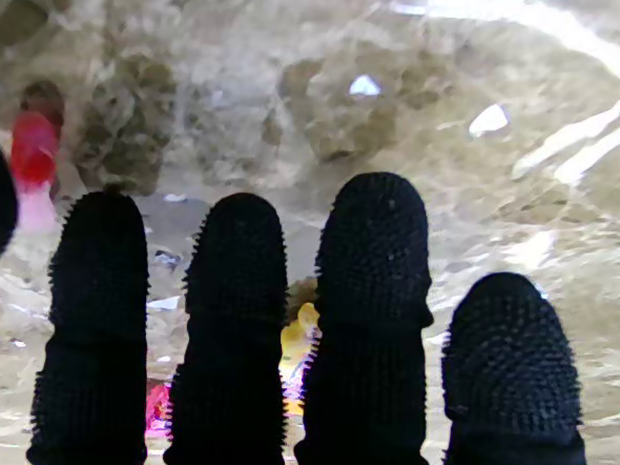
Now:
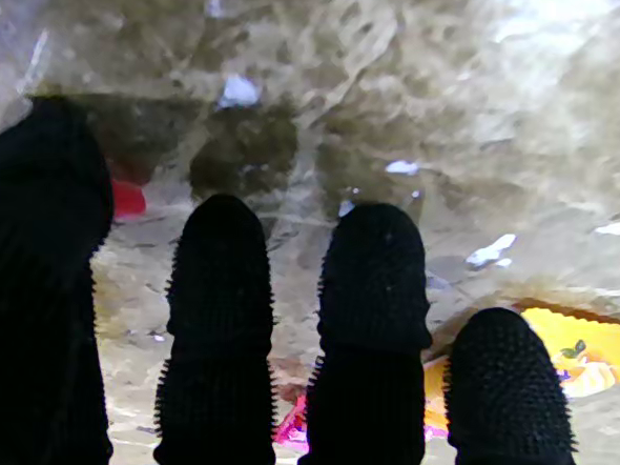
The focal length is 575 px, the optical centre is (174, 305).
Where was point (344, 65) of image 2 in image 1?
[101, 127]
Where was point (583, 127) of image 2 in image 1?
[286, 169]
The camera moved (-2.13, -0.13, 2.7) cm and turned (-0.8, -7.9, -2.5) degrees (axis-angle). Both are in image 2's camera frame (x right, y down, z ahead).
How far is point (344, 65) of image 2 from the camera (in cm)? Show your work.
Match in image 1: (101, 127)
Lens distortion: small
Without the rotation = (101, 127) rotated by (0.8, 7.9, 2.5) degrees = (188, 118)
Parallax in x = 188 - 344 = -156 px
Pixels from centre = 188 - 174 = 14 px
Depth = (focal length · move right - pixels from centre · move ahead) / parallax = (575 · (-2.13) - 14 · 2.7) / (-156) = (-1224.75 - 37.8) / (-156) = -1262.55 / (-156) = 8.1 cm
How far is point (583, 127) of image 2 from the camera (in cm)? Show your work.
Match in image 1: (286, 169)
Lens distortion: small
Without the rotation = (286, 169) rotated by (0.8, 7.9, 2.5) degrees = (378, 162)
Parallax in x = 378 - 583 = -205 px
Pixels from centre = 378 - 174 = 204 px
Depth = (focal length · move right - pixels from centre · move ahead) / parallax = (575 · (-2.13) - 204 · 2.7) / (-205) = (-1224.75 - 550.8) / (-205) = -1775.55 / (-205) = 8.7 cm
